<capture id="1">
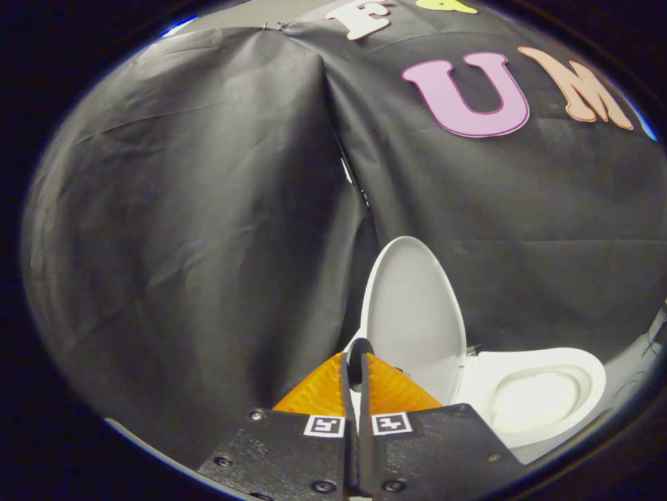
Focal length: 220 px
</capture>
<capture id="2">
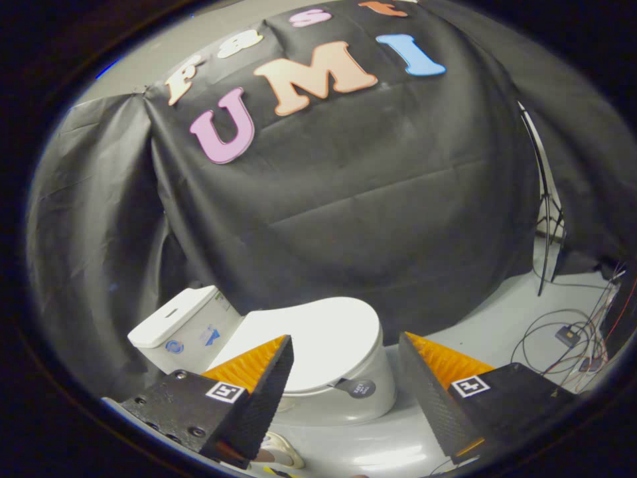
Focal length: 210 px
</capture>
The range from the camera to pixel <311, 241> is 69.2 cm.
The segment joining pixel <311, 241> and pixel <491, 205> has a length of 62.1 cm.
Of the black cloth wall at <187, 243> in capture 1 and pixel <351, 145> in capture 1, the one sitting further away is pixel <351, 145> in capture 1.
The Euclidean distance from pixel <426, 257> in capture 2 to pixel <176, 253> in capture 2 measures 95.4 cm.
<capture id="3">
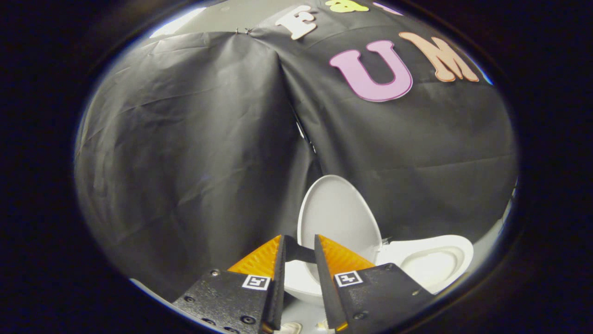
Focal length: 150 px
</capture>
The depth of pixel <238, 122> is 43.8 cm.
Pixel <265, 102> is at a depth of 51.2 cm.
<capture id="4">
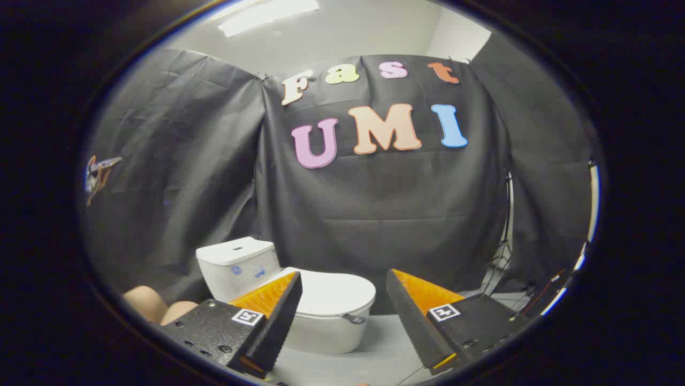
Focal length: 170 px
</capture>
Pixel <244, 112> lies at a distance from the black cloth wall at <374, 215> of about 114.1 cm.
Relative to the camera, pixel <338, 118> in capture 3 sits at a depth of 56.8 cm.
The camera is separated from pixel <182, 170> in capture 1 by 32.6 cm.
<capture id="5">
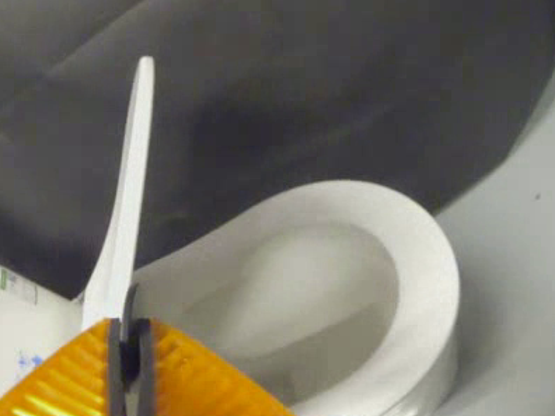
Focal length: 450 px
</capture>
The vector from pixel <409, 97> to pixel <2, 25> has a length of 55.7 cm.
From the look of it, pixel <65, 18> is 43.2 cm from the camera.
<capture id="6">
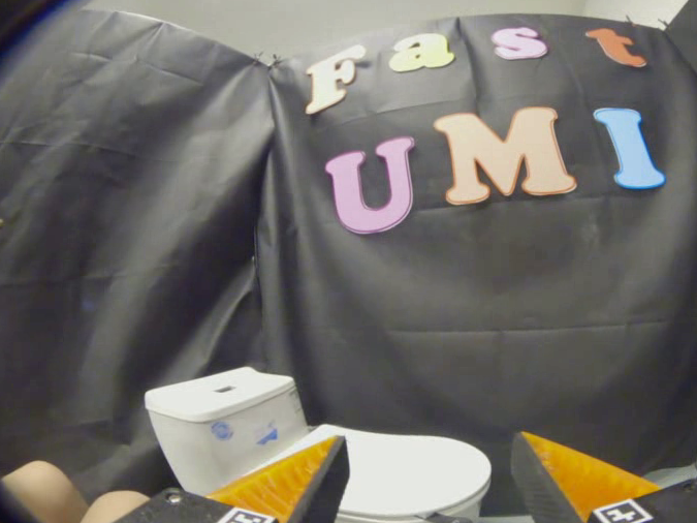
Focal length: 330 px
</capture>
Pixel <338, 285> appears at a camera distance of 97.0 cm.
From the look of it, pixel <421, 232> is 88.0 cm from the camera.
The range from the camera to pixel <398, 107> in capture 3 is 42.0 cm.
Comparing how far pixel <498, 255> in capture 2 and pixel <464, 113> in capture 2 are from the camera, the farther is pixel <498, 255> in capture 2.
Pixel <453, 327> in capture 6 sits 79.7 cm from the camera.
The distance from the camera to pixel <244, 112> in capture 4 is 88.7 cm.
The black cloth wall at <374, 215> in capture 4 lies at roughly 83.7 cm from the camera.
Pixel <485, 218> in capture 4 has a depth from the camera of 73.2 cm.
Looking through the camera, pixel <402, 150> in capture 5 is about 67.1 cm away.
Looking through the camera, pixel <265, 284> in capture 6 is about 104.1 cm away.
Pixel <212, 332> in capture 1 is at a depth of 33.0 cm.
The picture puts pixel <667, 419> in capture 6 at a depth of 47.5 cm.
